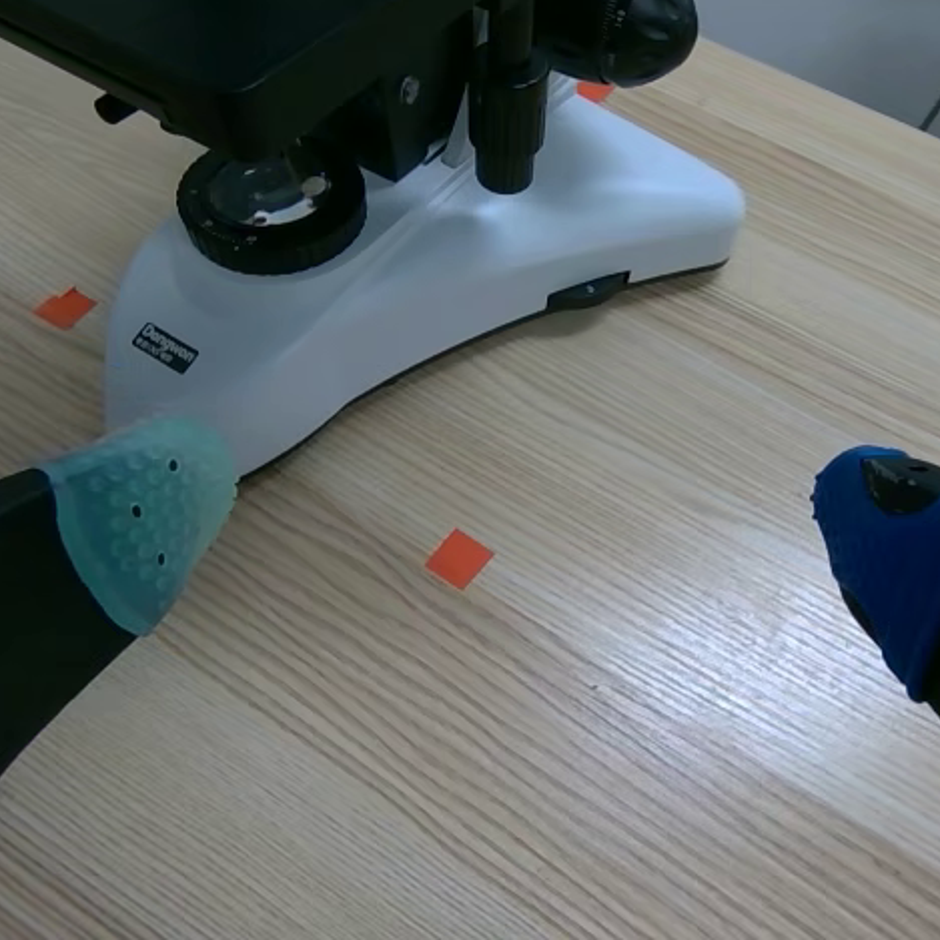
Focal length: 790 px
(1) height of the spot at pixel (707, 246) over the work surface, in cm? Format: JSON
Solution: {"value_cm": 2}
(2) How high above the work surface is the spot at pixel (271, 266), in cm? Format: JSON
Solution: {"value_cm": 8}
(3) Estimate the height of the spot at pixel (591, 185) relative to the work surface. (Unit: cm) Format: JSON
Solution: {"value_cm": 6}
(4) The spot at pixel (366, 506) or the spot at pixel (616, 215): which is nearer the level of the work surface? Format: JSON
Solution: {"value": "spot at pixel (366, 506)"}
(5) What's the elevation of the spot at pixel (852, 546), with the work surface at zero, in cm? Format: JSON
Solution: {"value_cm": 20}
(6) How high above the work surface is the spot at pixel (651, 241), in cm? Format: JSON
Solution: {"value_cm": 4}
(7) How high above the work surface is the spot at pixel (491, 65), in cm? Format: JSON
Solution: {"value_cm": 13}
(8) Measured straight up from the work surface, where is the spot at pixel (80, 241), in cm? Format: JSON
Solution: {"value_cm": 0}
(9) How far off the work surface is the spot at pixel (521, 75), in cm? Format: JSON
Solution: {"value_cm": 13}
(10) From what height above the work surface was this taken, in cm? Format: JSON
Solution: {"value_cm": 29}
